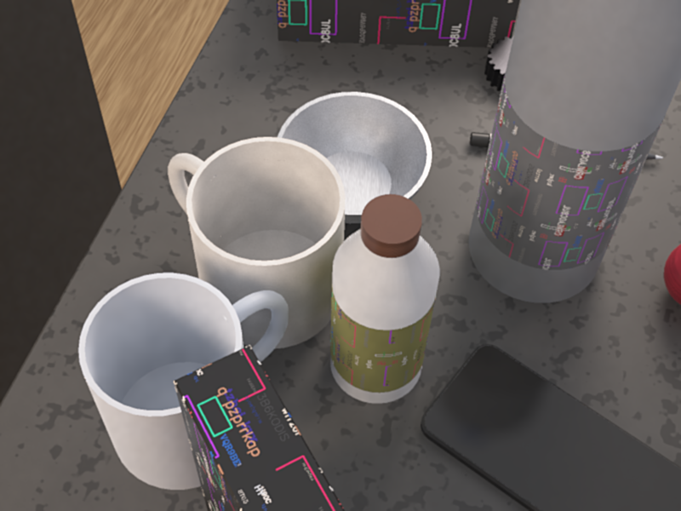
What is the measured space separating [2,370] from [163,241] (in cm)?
69.8

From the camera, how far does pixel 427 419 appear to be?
60.3 cm

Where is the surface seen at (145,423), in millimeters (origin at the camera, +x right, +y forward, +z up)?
(-97, 508, -84)

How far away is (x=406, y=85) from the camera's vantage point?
2.487 feet

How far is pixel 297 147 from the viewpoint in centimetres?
60.2

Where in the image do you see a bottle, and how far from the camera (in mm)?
[382, 301], 523 mm

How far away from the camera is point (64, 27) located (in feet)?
3.899

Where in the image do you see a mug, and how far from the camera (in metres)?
(266, 222), 0.672 metres

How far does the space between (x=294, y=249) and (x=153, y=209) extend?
0.102m

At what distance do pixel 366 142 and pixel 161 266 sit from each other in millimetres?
168

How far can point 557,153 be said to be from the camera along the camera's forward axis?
536 mm

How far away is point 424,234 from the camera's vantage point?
0.685 metres

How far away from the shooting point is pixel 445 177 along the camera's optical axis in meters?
0.712

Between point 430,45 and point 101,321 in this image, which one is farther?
point 430,45

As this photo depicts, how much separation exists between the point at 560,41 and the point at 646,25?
0.040 meters

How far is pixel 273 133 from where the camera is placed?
0.730m

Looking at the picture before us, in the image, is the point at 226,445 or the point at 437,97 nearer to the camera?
the point at 226,445

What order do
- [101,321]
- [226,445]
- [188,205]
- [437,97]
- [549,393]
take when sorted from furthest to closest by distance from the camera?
[437,97] → [549,393] → [188,205] → [101,321] → [226,445]

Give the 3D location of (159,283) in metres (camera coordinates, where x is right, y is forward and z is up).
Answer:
(-0.097, 0.547, -0.015)
